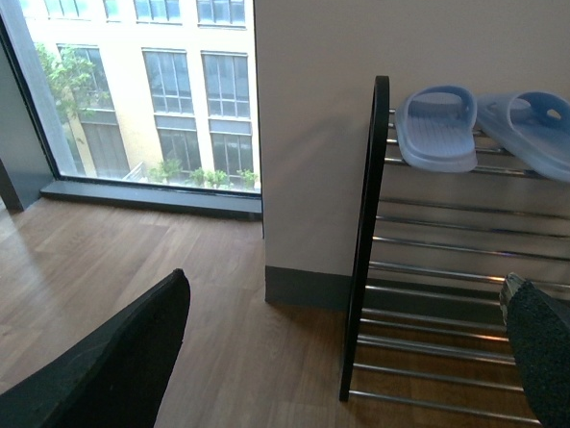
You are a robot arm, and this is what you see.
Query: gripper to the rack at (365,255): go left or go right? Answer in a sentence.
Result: To line up with the rack at (365,255), the gripper must shift right.
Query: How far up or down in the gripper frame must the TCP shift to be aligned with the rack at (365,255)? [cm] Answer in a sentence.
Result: The up/down offset of the rack at (365,255) from the tool axis, in the gripper frame, is 23.4 centimeters down.
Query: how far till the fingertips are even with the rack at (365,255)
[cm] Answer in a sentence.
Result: Along where the gripper points, the separation between its tips and the rack at (365,255) is 31.3 centimeters.
